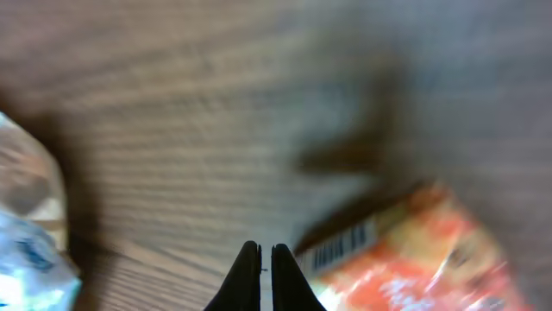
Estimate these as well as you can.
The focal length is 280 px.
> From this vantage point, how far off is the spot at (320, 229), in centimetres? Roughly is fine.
13 centimetres.
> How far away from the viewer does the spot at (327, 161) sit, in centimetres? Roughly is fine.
12 centimetres.
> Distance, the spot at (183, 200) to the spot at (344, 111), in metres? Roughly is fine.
0.09 metres.
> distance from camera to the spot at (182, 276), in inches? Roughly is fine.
6 inches.
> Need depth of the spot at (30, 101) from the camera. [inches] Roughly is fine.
6 inches.
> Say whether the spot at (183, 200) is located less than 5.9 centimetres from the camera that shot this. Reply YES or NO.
NO.
